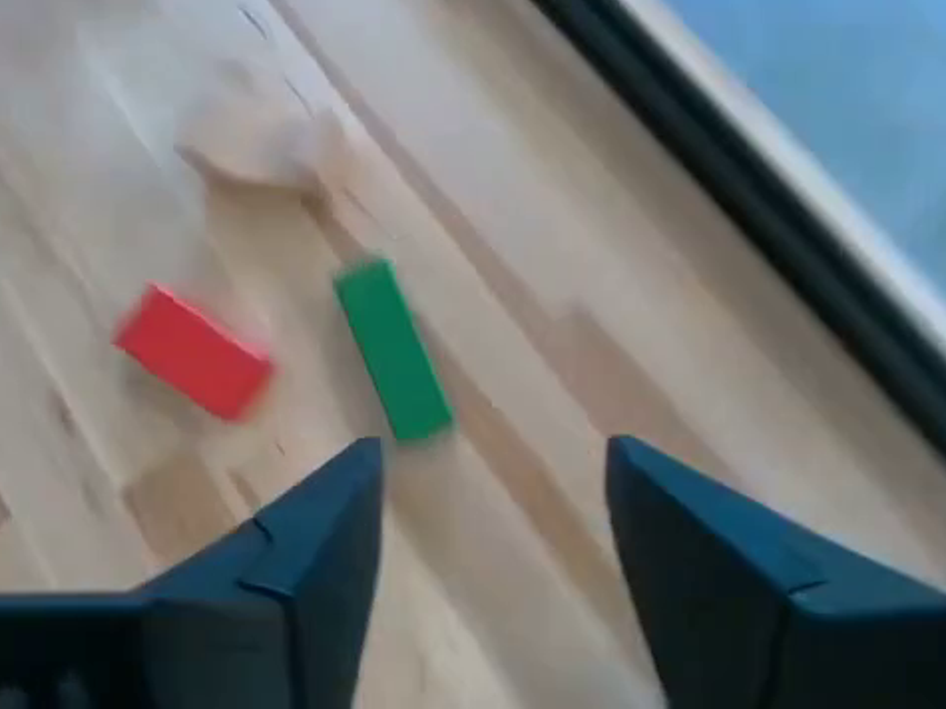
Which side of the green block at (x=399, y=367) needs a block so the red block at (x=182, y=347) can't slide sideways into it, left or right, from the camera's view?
left
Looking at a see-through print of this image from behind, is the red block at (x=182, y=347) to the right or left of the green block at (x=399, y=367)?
right
